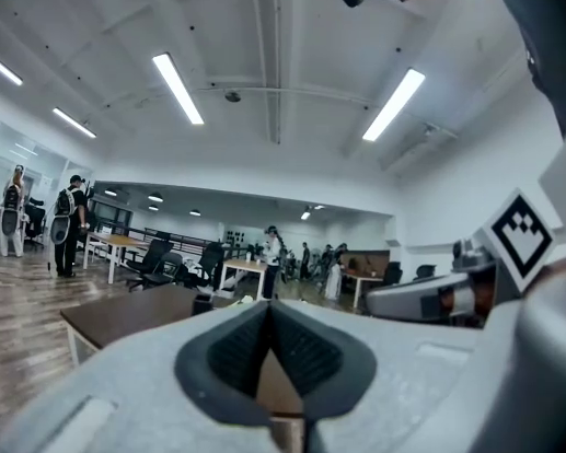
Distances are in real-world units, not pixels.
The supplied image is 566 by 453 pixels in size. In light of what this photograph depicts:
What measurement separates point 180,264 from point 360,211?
3.551m

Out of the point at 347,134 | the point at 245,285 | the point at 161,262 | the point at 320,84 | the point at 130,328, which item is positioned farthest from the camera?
the point at 245,285

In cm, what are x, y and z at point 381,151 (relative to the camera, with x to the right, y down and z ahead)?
(211.3, -155.0, 308.1)

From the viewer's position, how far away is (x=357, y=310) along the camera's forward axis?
3.303m

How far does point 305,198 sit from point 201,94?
281.0cm

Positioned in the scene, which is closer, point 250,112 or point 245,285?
point 250,112

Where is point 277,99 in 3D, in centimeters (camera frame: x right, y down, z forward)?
(-4.0, -200.5, 218.9)

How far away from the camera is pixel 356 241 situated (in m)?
5.159

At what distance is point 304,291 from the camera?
4.559 m

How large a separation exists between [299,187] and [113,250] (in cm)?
365.9

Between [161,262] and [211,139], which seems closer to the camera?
[161,262]

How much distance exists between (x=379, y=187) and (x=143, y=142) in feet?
19.703

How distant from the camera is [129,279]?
2168 mm

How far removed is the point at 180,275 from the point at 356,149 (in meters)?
3.895

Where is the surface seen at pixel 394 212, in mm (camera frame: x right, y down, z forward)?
(2381, -271, 3217)

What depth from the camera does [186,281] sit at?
2304 mm

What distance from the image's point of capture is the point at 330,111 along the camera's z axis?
2.430 m

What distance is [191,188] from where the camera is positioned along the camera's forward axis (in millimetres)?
3245

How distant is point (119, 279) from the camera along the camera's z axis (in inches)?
86.31

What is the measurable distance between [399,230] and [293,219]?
117.86 inches

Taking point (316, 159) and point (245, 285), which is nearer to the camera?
point (316, 159)

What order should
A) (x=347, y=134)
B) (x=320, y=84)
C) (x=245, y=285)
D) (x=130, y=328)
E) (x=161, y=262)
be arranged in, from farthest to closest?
(x=245, y=285)
(x=347, y=134)
(x=161, y=262)
(x=320, y=84)
(x=130, y=328)

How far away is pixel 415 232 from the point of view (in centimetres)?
278.7
